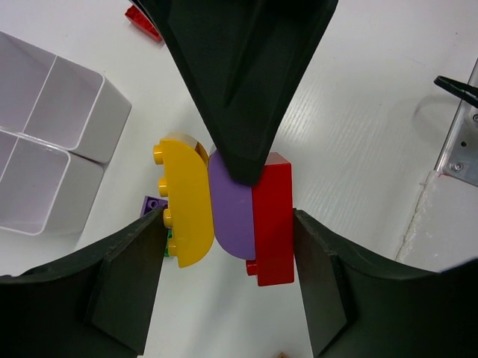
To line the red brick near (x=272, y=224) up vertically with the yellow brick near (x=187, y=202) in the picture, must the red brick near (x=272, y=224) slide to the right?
no
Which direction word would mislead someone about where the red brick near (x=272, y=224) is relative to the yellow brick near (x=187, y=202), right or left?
left
